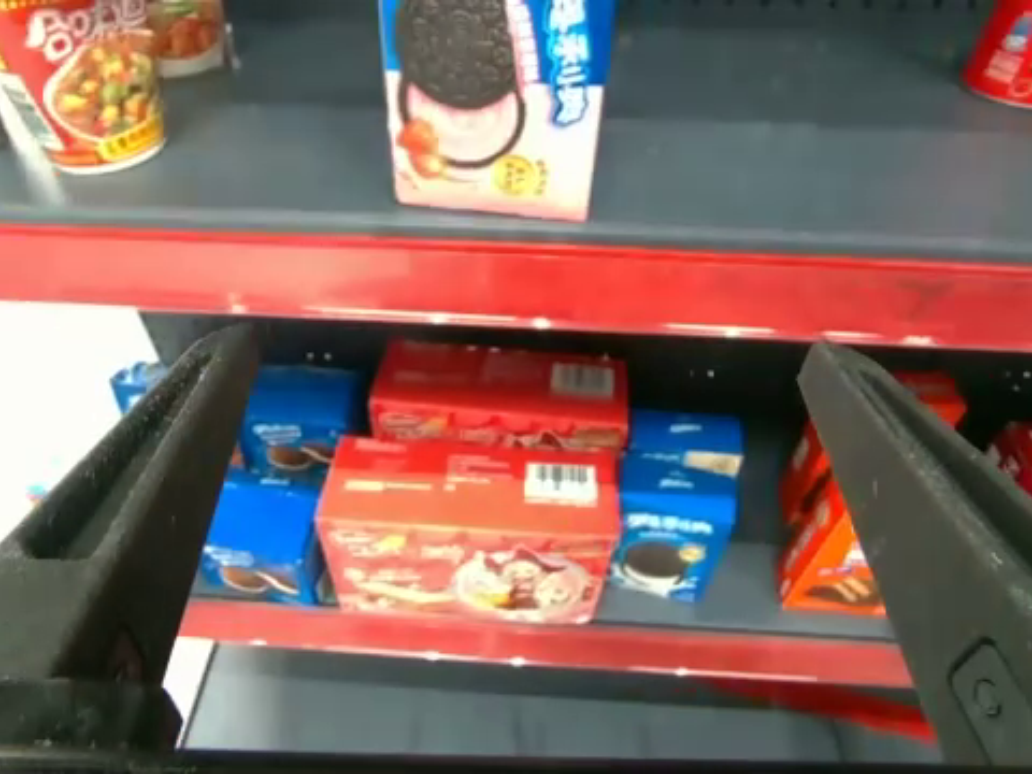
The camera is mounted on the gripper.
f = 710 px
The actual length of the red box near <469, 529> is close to 236 mm.
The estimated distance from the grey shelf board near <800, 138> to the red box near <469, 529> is 353 mm.
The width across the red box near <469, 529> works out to 149 mm.
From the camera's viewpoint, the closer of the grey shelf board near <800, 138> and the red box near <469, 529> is the grey shelf board.
